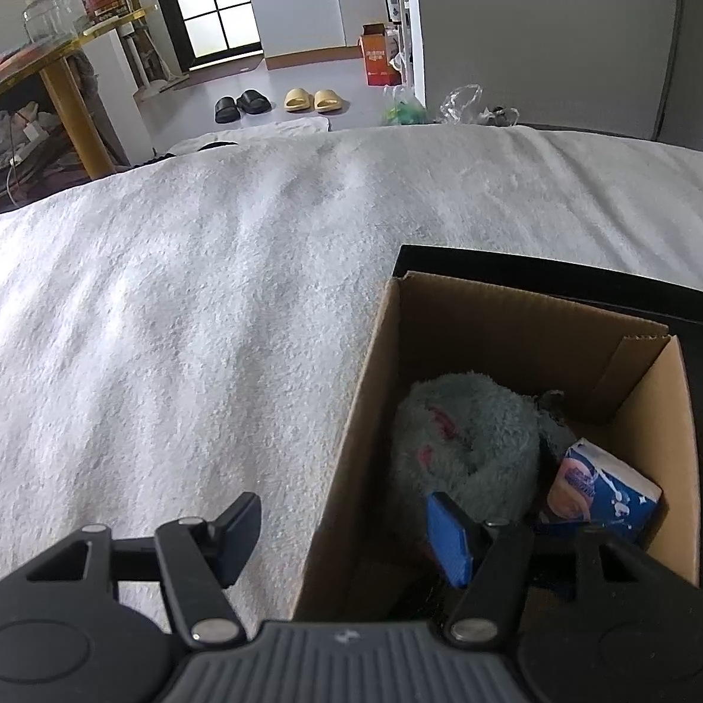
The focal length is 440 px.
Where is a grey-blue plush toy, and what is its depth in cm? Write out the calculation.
Position in the image: (462, 446)
Opposite edges: (406, 546), (508, 388)
Size in pixels = √((508 − 406)² + (546 − 388)²) = 188 px
Physical size ≈ 8.2 cm
Depth = focal length × physical size ÷ size in pixels = 440 × 8.2 ÷ 188 = 19.2 cm
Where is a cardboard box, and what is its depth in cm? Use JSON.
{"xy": [367, 416], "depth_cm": 17.7}
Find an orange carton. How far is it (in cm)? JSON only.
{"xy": [380, 53], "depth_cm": 145.3}
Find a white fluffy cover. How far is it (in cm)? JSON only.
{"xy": [142, 309], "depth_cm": 36.5}
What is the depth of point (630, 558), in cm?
7.3
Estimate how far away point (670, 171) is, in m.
0.387
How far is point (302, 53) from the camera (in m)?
1.878
